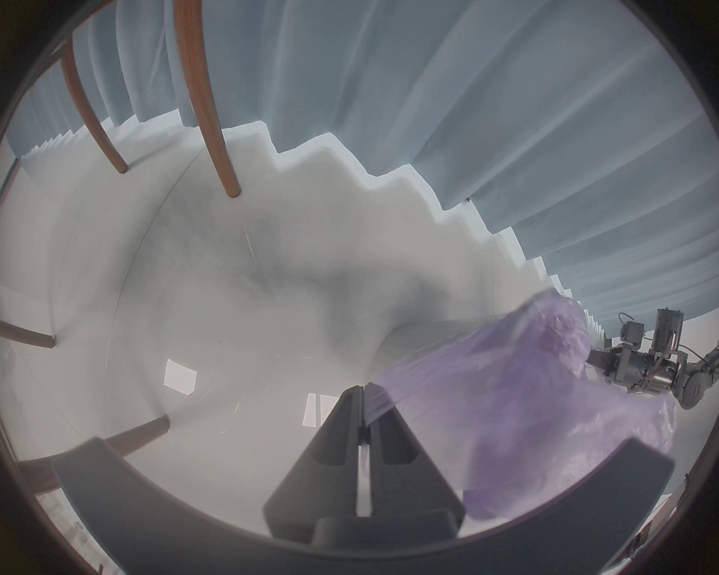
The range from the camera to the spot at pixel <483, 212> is 432 mm.
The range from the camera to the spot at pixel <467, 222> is 482 mm.
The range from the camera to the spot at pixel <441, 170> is 376 mm.
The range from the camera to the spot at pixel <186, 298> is 246 mm.
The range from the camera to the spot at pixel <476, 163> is 301 mm.
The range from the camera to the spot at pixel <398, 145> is 312 mm.
